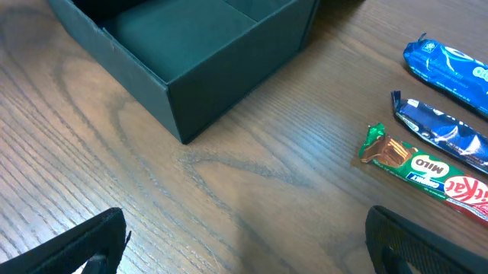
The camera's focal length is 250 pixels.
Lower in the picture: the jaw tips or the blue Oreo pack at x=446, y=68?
The jaw tips
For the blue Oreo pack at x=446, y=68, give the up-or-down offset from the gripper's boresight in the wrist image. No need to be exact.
Up 3 cm
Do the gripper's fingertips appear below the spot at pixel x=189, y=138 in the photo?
Yes
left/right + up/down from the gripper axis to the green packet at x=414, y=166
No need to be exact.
Right 14 cm, down 4 cm
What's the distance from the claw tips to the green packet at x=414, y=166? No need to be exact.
Roughly 18 cm
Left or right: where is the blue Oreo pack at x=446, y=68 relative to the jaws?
Right
